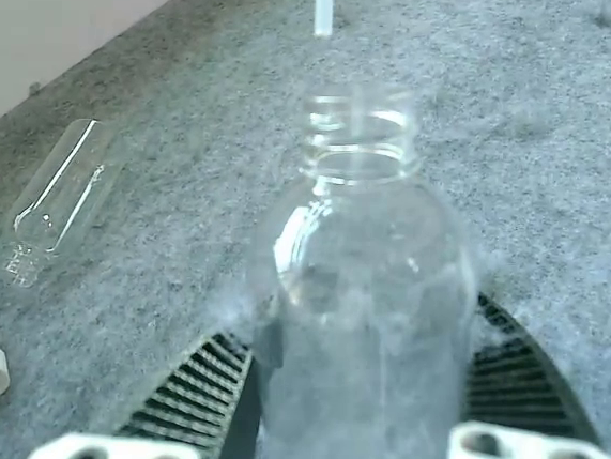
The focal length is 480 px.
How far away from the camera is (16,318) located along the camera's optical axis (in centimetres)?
26.0

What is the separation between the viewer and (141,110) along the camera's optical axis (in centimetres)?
37.0

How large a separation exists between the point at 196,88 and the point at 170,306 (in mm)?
198

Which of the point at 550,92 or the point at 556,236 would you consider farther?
the point at 550,92

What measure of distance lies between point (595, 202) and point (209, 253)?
19.0cm

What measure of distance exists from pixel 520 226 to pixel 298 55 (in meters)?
0.222

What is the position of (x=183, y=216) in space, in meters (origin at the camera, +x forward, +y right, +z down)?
(0.282, -0.071, -0.008)

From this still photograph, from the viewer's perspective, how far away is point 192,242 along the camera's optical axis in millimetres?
267

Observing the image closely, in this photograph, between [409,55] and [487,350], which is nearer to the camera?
[487,350]

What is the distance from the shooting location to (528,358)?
9.4 cm

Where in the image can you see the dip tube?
(323, 8)

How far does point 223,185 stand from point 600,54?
240 mm

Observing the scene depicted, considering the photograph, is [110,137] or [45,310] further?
[110,137]

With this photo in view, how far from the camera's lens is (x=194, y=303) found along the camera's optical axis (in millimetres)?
240

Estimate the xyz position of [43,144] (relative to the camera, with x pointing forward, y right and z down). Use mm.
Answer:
(368, -200, -64)

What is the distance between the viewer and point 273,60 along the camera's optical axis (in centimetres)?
37.4

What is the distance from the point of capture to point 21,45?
0.411 m

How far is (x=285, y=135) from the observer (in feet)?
1.018
